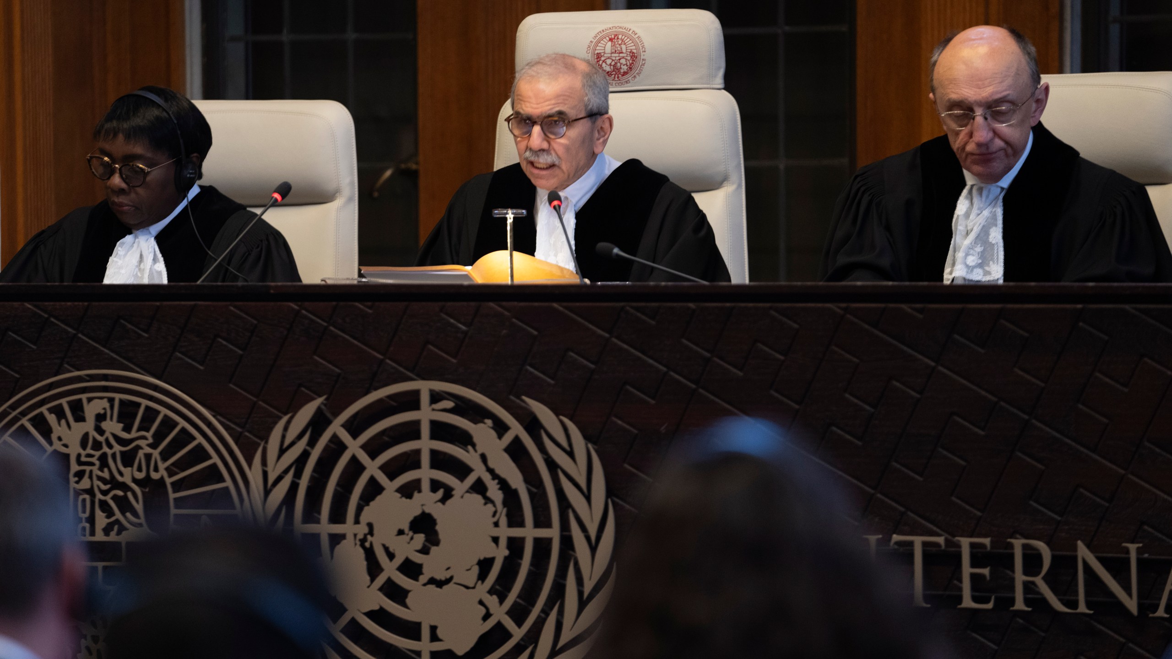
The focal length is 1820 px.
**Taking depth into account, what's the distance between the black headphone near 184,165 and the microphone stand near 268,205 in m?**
0.40

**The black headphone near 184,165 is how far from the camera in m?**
3.04

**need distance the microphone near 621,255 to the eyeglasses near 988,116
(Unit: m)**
0.83

